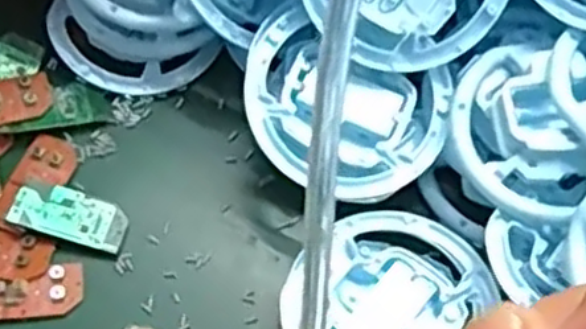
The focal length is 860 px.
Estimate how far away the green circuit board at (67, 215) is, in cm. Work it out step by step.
Opposite edges: (14, 198), (126, 232)
Physical span: about 6.4 cm
Span in pixels = sqrt((126 - 14)^2 + (232 - 198)^2) = 117 px
Distance from the camera = focal length * physical span / span in pixels = 860 * 6.4 / 117 = 47.0 cm
